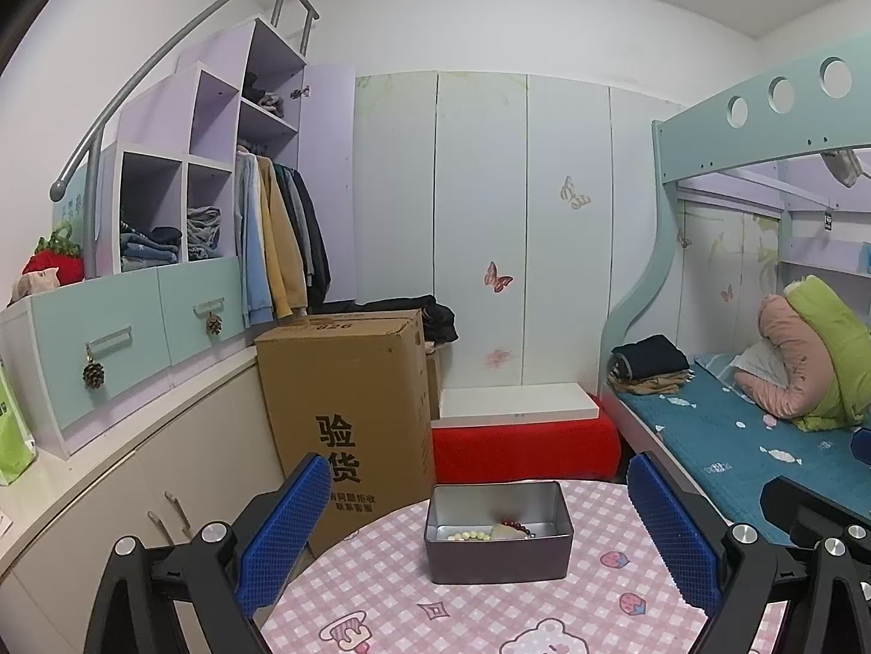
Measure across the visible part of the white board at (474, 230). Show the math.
Physical size ≈ 39.7 cm
Endpoints: (434, 230), (525, 231)
Size in the image = √((525 - 434)² + (231 - 230)²) = 91 px
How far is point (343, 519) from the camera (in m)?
1.059
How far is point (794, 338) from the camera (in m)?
1.119
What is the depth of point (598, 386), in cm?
177.3
